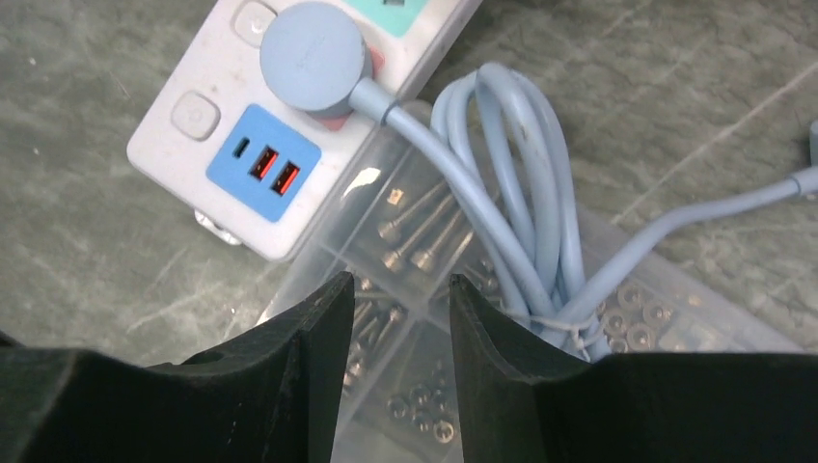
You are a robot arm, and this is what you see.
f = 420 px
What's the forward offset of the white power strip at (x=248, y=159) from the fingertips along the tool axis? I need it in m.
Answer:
Roughly 0.041m ahead of the tips.
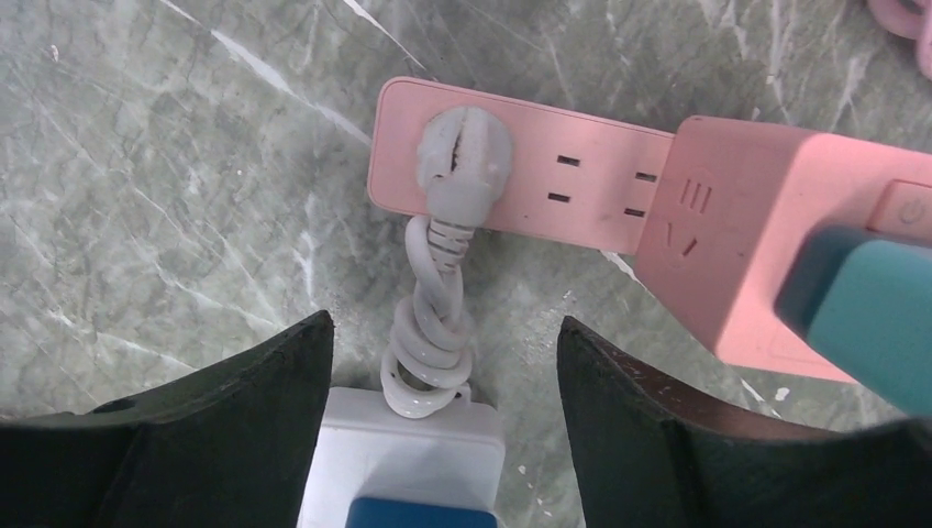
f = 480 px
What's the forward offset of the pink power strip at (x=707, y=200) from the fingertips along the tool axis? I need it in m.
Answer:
Roughly 0.019m ahead of the tips.
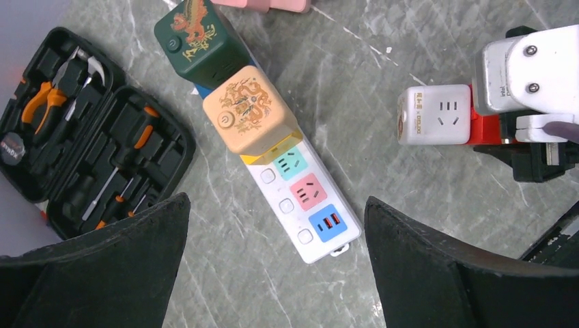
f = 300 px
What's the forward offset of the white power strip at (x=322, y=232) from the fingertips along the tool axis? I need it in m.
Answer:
Roughly 0.075m ahead of the tips.
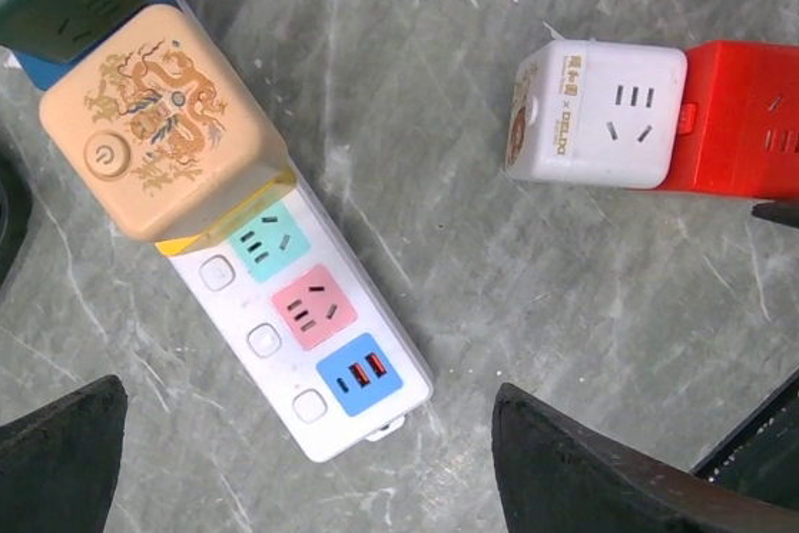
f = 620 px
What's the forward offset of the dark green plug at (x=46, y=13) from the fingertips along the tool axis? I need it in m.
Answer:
Roughly 0.124m ahead of the tips.
